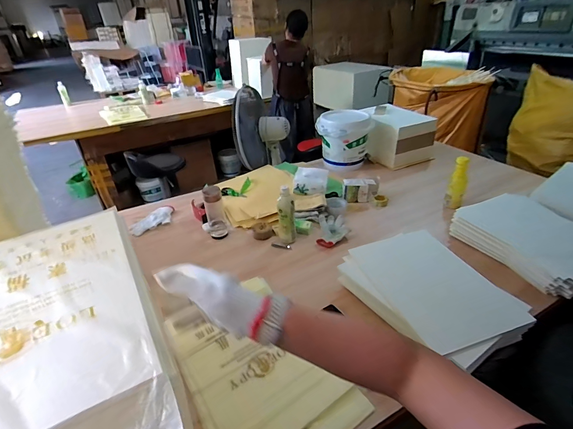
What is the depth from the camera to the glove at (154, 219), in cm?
132.9
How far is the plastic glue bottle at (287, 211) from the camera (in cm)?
114.6
